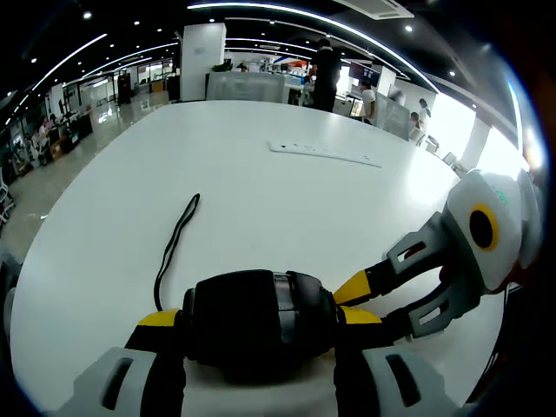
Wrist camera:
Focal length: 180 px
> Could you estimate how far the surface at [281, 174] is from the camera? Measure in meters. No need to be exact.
0.29 m
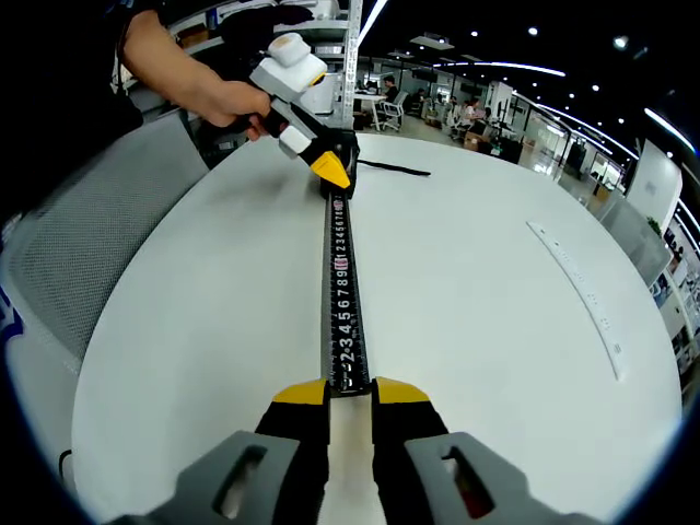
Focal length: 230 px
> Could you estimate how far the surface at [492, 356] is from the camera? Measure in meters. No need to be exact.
0.15 m
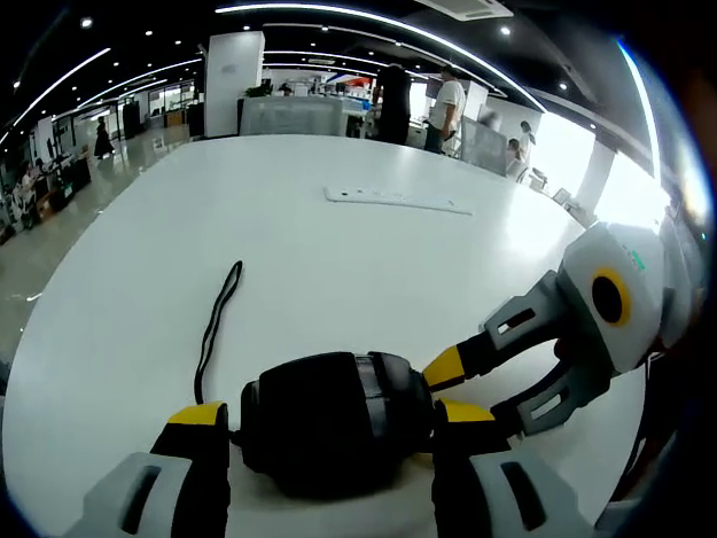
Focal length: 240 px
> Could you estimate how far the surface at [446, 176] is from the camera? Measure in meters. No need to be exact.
0.64 m
